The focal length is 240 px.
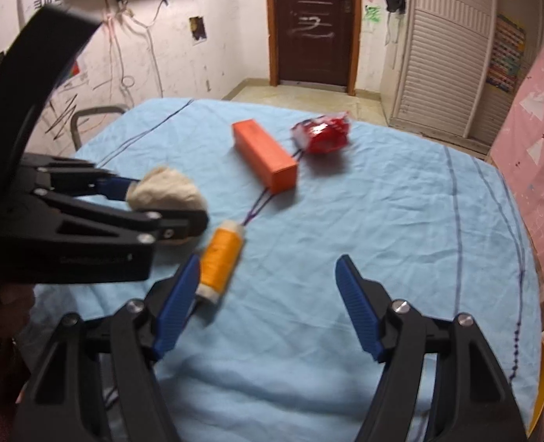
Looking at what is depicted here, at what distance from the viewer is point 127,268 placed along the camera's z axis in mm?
82

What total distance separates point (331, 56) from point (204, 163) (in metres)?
2.362

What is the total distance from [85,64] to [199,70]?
0.989 m

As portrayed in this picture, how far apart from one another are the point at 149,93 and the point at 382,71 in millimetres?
2038

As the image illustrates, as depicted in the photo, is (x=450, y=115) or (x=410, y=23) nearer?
(x=410, y=23)

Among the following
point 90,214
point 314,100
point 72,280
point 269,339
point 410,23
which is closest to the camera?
point 72,280

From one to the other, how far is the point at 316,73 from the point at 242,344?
8.366ft

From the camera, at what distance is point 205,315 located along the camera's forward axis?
129 millimetres

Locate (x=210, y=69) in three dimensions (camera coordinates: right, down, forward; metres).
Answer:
(-0.485, -1.191, 1.602)

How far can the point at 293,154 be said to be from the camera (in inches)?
8.86

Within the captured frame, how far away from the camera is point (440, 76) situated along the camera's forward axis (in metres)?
1.216

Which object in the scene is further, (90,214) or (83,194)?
(83,194)

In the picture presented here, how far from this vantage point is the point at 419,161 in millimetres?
214

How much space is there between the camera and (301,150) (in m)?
0.230

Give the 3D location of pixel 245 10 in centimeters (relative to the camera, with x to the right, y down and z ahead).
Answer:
(-25.0, -199.7, 164.6)

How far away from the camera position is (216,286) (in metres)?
0.130

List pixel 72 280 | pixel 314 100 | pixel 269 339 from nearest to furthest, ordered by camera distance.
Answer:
1. pixel 72 280
2. pixel 269 339
3. pixel 314 100

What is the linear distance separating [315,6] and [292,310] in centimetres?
249.0

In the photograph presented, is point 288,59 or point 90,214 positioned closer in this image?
point 90,214

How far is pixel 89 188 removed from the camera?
0.131 meters

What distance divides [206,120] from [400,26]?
1820 mm

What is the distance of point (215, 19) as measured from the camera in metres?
1.391

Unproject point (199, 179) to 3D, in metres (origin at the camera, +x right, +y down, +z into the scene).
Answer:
(-0.064, -0.036, 0.206)
